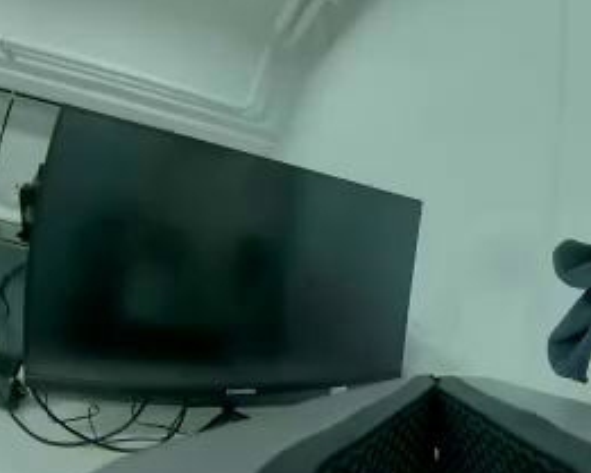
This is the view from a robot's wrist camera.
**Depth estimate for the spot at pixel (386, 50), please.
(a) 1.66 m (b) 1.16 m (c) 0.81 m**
a

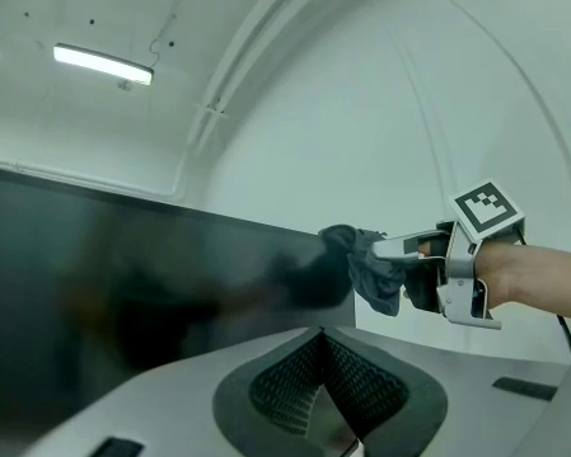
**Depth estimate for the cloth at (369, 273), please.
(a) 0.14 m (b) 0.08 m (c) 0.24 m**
c

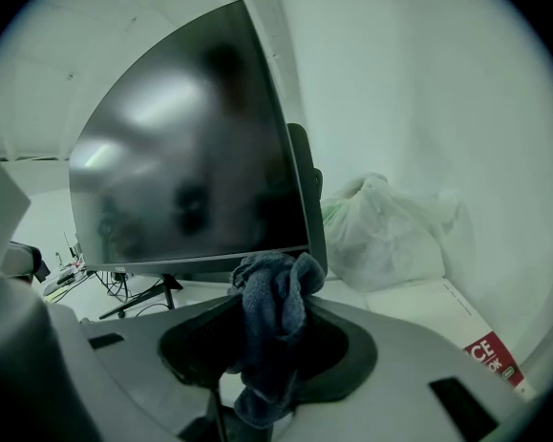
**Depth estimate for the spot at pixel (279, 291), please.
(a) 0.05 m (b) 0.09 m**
b

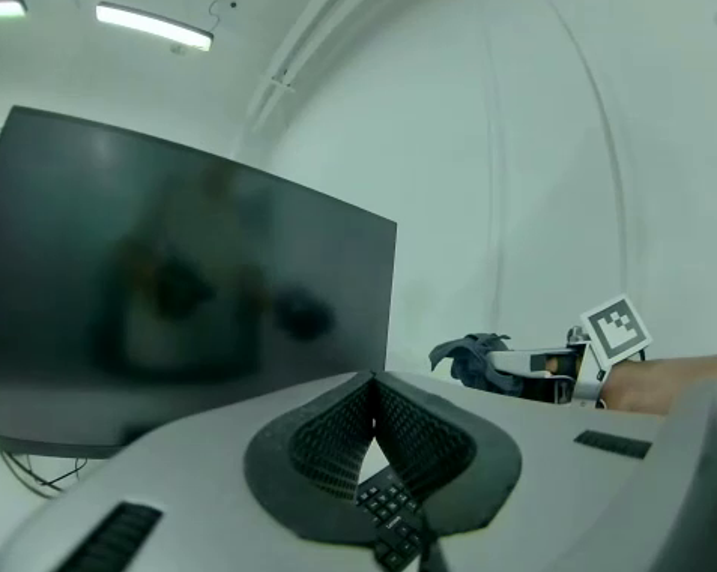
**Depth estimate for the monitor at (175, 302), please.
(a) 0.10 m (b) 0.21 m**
b

